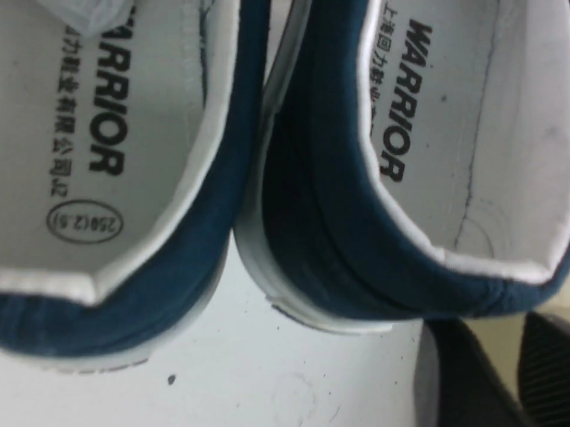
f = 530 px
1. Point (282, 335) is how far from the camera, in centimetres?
~23.3 centimetres.
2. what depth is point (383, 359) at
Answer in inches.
~9.5 inches.
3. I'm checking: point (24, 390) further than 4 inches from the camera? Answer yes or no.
Yes.
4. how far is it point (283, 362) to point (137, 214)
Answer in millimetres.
~129 millimetres.
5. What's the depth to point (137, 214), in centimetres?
~12.5 centimetres.
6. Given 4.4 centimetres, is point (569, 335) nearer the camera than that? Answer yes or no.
No.
